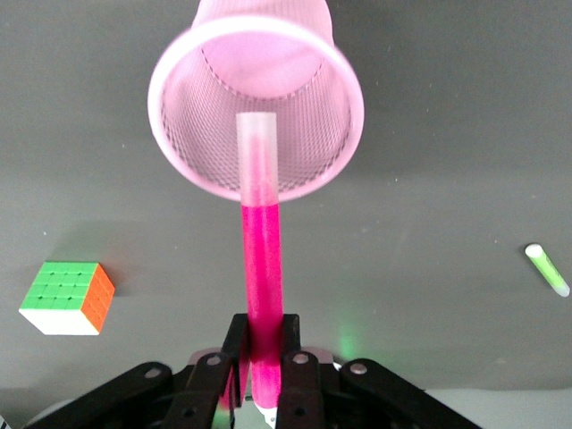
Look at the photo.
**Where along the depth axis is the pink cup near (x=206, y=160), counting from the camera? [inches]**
Approximately 7.1 inches.

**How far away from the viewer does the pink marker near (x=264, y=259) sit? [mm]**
Approximately 135 millimeters.

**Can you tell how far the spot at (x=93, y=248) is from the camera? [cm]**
Approximately 37.0 centimeters.

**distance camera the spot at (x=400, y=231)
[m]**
Approximately 0.356 meters.

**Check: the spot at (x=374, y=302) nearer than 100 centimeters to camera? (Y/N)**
Y.

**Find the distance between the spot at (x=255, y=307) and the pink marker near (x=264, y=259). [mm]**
Approximately 22 millimeters.

